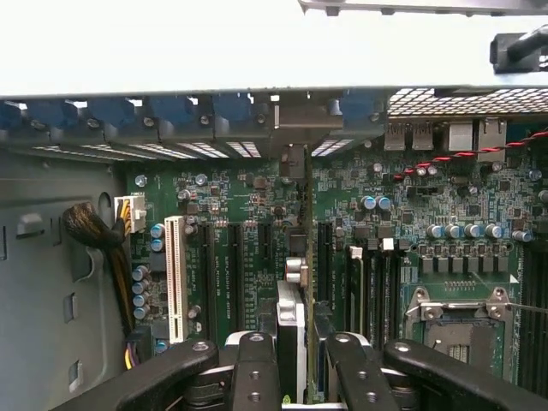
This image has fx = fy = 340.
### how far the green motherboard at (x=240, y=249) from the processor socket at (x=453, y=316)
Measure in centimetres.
The green motherboard at (x=240, y=249) and the processor socket at (x=453, y=316) are 15.7 cm apart.

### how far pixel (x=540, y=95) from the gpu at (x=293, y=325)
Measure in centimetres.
Pixel (x=540, y=95) and the gpu at (x=293, y=325) are 15.0 cm apart.

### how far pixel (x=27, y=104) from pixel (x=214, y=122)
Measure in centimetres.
Pixel (x=27, y=104) and pixel (x=214, y=122) are 5.9 cm apart.

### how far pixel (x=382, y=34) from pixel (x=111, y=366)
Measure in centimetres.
Pixel (x=382, y=34) and pixel (x=111, y=366) are 24.1 cm apart.

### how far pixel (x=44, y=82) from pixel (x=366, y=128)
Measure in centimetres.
Pixel (x=44, y=82) and pixel (x=366, y=128) are 9.8 cm apart.

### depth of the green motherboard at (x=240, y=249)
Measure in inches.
Along the camera's viewing axis, the green motherboard at (x=240, y=249) is 8.9 in out.

